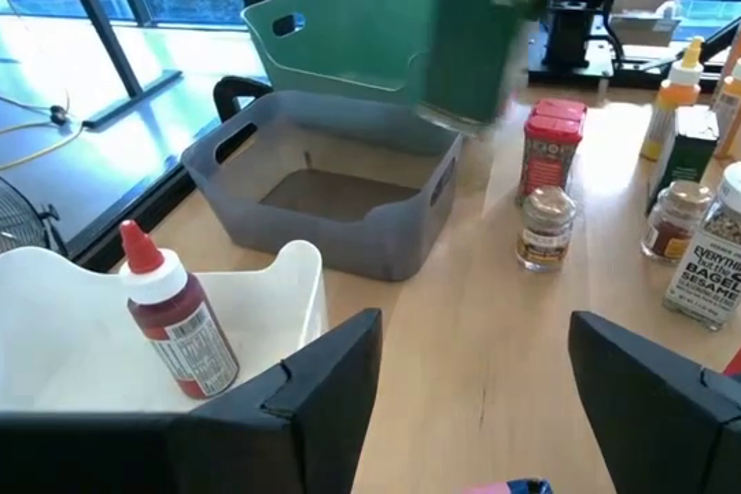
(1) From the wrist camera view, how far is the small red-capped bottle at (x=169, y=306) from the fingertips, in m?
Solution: Estimated at 0.184 meters.
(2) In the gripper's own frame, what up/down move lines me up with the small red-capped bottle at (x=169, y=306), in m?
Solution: It's 0.047 meters down in the gripper's frame.
